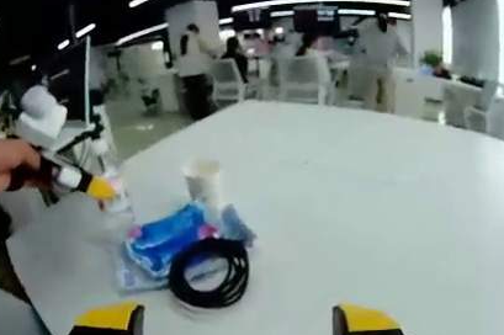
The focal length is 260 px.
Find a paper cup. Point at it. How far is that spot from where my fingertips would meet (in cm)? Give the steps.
Where the fingertips would meet: at (253, 290), depth ≈ 12.8 cm
Paper cup: at (201, 173), depth ≈ 47.1 cm
Forward = object depth − fingertip depth = 47.1 − 12.8 = 34.3 cm
Right of the fingertips ≈ -6.6 cm
Down from the fingertips ≈ -7.5 cm
Total distance = √(forward² + right² + down²) = √(34.3² + (-6.6)² + (-7.5)²) = 35.7 cm
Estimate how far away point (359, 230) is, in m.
0.384
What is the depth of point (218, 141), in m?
0.805
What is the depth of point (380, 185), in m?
0.487
